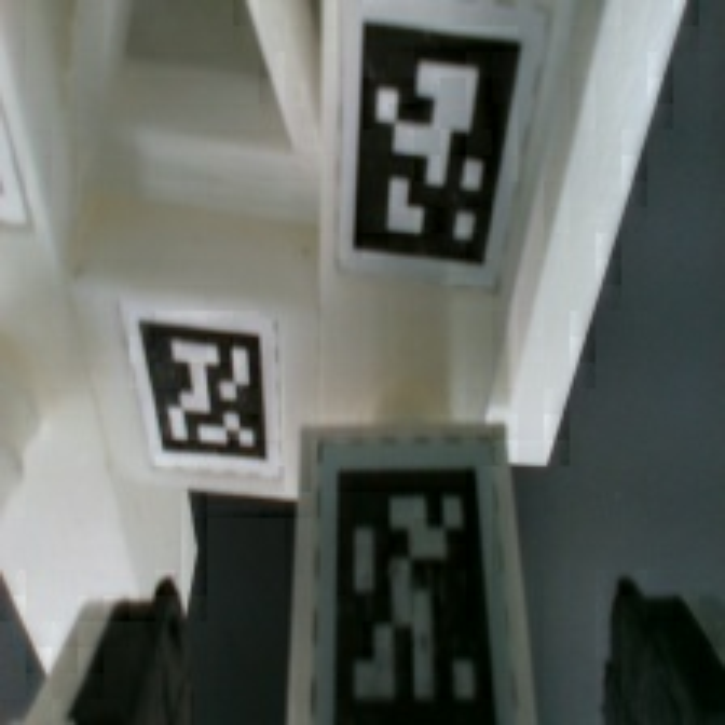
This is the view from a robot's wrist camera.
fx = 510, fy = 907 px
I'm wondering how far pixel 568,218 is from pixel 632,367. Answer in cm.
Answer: I'd say 9.0 cm.
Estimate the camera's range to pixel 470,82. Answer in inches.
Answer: About 2.7 in.
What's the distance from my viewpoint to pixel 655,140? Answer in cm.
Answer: Approximately 18.2 cm.
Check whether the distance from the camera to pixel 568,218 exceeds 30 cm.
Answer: no
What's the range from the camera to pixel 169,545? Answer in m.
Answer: About 0.138 m from the camera.
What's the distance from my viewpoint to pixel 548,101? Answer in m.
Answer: Estimated at 0.068 m.
